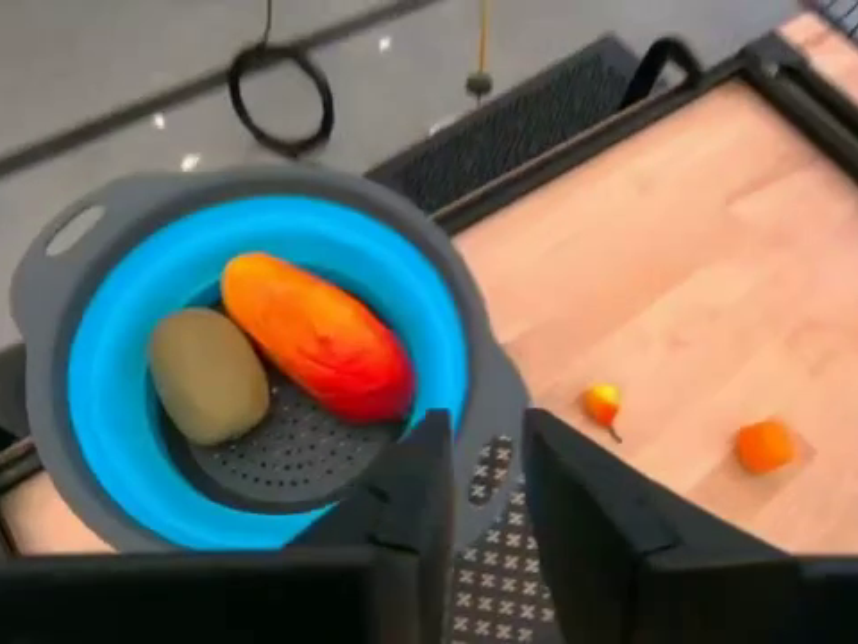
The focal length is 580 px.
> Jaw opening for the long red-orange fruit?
0.052 m.
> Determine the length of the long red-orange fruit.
0.120 m.
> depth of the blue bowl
0.266 m.
